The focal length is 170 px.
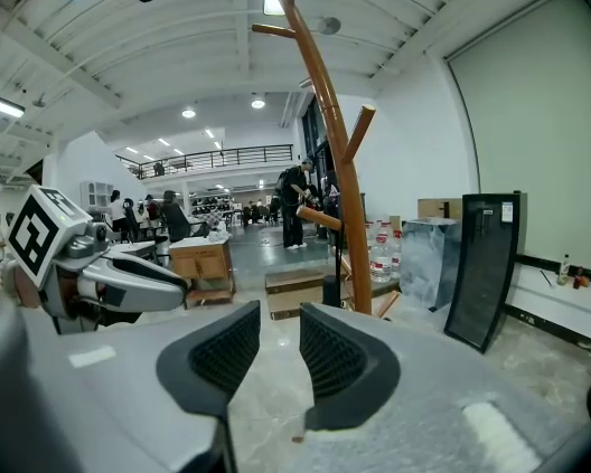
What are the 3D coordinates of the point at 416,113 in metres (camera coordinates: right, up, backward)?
(1.483, 1.416, -1.502)

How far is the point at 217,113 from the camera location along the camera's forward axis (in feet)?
15.133

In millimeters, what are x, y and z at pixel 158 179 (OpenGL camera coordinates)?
(-5161, 2112, -4994)

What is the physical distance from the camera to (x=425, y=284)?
54.39 inches

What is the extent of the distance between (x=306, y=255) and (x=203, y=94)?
2627mm

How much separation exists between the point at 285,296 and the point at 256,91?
8.314 ft

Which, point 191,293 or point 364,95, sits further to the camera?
point 364,95

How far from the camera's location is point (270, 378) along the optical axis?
3.022 ft

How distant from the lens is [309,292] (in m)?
1.794

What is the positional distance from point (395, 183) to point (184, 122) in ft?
21.503

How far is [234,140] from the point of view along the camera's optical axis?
5486mm

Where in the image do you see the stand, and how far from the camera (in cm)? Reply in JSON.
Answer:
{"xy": [329, 132], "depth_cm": 24.3}

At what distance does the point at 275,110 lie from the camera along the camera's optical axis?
5.085 m

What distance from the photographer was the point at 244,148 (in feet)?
18.462

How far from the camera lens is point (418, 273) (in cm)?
147.7

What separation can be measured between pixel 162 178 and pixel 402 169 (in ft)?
23.685

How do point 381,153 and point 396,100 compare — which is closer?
point 396,100

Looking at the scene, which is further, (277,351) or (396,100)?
(396,100)
